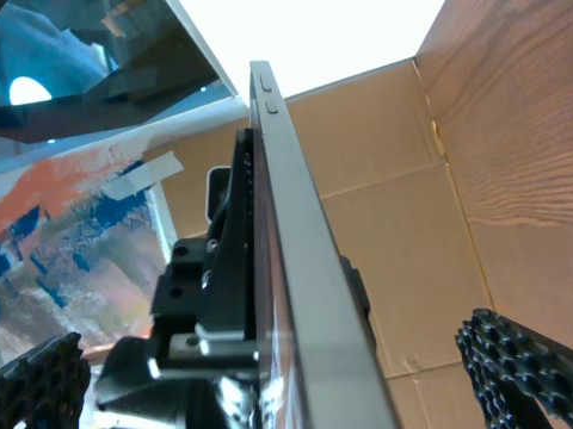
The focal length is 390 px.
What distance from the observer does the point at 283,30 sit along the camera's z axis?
594 millimetres

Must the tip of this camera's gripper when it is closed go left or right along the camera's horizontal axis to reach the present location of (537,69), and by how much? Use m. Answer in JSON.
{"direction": "right", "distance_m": 0.276}

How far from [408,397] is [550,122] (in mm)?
585

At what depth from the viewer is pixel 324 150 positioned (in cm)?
80.8

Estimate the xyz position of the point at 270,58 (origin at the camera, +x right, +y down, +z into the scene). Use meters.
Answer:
(-0.029, -0.268, 0.664)

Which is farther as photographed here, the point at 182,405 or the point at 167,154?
the point at 167,154

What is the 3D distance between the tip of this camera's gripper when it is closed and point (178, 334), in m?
0.088

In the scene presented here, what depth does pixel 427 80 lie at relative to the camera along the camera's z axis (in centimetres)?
75.7

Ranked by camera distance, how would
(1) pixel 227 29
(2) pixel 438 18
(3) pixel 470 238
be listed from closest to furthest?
(1) pixel 227 29, (2) pixel 438 18, (3) pixel 470 238

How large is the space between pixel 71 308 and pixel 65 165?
1.056 feet

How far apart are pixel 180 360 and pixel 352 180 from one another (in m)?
0.675

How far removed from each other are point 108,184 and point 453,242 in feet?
2.412

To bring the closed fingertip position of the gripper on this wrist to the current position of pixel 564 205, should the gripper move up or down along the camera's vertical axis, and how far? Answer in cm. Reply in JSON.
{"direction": "up", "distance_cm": 4.4}

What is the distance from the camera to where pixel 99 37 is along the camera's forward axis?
552mm

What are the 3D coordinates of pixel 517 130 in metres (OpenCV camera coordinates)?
(0.289, -0.106, 0.506)

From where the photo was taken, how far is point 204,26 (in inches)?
21.35

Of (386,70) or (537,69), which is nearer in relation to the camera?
(537,69)

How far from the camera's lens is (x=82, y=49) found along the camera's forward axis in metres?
0.566

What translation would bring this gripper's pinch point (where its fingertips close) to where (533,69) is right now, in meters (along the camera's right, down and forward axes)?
(0.277, -0.194, 0.347)

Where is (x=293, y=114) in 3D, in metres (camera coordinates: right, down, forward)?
(0.012, -0.209, 0.815)

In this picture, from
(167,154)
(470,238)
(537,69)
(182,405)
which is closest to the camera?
(182,405)

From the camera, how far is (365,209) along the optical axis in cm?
80.0

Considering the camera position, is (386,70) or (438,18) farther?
(386,70)

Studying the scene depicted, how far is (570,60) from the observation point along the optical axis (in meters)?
0.384

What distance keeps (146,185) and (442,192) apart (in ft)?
2.025

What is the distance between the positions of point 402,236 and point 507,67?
1.250ft

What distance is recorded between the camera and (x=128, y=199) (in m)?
0.834
